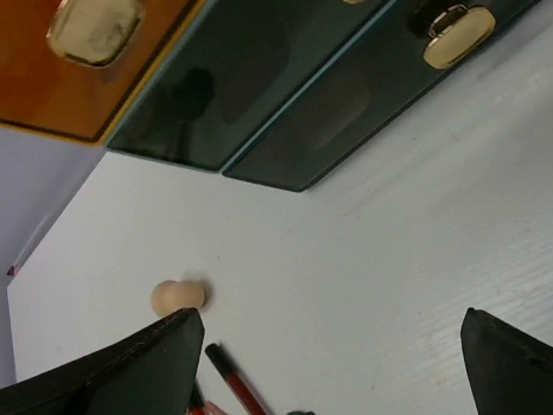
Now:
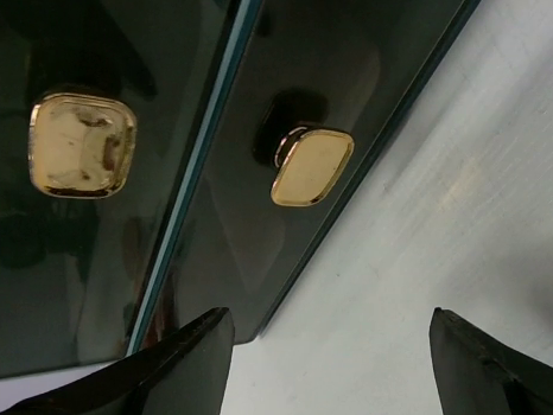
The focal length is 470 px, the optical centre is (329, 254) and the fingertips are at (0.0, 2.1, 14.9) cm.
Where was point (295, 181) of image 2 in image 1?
[441, 48]
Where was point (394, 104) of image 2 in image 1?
[518, 7]
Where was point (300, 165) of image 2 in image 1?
[452, 35]
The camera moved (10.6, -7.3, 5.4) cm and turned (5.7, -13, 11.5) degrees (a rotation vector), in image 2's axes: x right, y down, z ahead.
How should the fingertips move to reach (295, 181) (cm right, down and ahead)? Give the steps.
Match in image 1: (441, 48)
Lens distortion: small
With the camera's turn undone = (441, 48) rotated by (-5.7, 13, -11.5) degrees = (512, 60)
Disparity in x = 512 − 295 = 217 px
Pixels from centre = 512 − 329 = 183 px
Depth = (focal length × move right − pixels from centre × move ahead) ÷ disparity = (470 × 10.6 − 183 × 5.4) ÷ 217 = (4982 − 988.2) ÷ 217 = 3993.8 ÷ 217 = 18.4 cm
Right of the camera = (x − centre x) × depth ÷ focal length = (295 − 329) × 18.4 ÷ 470 = -1.3 cm
Down from the camera = (y − centre y) × depth ÷ focal length = (181 − 254) × 18.4 ÷ 470 = -2.9 cm
Offset = (right, down, depth) − fingertips = (-1.3, -2.9, 18.4) − (0.0, 2.1, 14.9) = (-1.3, -5.0, 3.5) cm
If I closed now, would that point be between the fingertips? no
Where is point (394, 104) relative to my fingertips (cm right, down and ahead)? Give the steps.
Match in image 1: (518, 7)
Lens distortion: small
With the camera's turn undone = (518, 7) rotated by (-5.7, 13, -11.5) degrees = (587, -5)
Disparity in x = 587 − 394 = 193 px
Pixels from centre = 587 − 329 = 258 px
Depth = (focal length × move right − pixels from centre × move ahead) ÷ disparity = (470 × 10.6 − 258 × 5.4) ÷ 193 = (4982 − 1393.2) ÷ 193 = 3588.8 ÷ 193 = 18.6 cm
Right of the camera = (x − centre x) × depth ÷ focal length = (394 − 329) × 18.6 ÷ 470 = 2.6 cm
Down from the camera = (y − centre y) × depth ÷ focal length = (104 − 254) × 18.6 ÷ 470 = -5.9 cm
Offset = (right, down, depth) − fingertips = (2.6, -5.9, 18.6) − (0.0, 2.1, 14.9) = (2.6, -8.0, 3.7) cm
If I closed now, would that point be between the fingertips? no
